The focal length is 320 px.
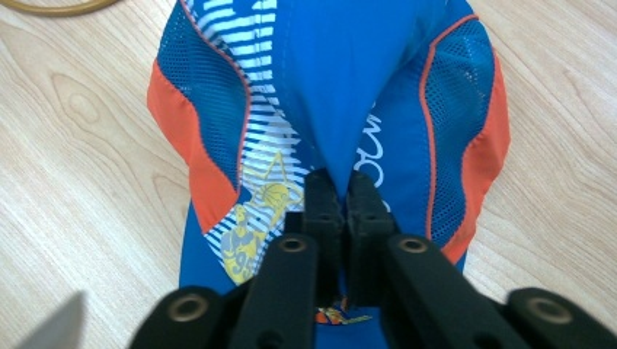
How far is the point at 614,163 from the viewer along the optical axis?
18.5cm

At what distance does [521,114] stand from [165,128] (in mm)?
212

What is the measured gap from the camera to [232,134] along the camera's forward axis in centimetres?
14.4

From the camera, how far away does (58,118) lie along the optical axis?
20.1cm

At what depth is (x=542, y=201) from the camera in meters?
0.18

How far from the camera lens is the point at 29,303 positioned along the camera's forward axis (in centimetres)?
18.6

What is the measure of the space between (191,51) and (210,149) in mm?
45

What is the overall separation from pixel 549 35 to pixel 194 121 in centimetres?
22.0

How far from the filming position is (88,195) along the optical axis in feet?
0.64

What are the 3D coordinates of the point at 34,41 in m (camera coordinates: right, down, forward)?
(-0.181, -0.088, 0.208)

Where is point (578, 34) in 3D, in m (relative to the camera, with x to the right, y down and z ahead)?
(0.169, -0.087, 0.196)

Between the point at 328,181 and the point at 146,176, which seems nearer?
the point at 328,181

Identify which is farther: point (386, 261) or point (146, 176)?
point (146, 176)

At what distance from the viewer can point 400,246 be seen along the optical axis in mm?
71

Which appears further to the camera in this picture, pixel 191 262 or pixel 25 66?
pixel 25 66

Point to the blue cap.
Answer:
(349, 73)

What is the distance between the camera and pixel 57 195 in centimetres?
19.4

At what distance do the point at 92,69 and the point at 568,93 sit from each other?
300 mm
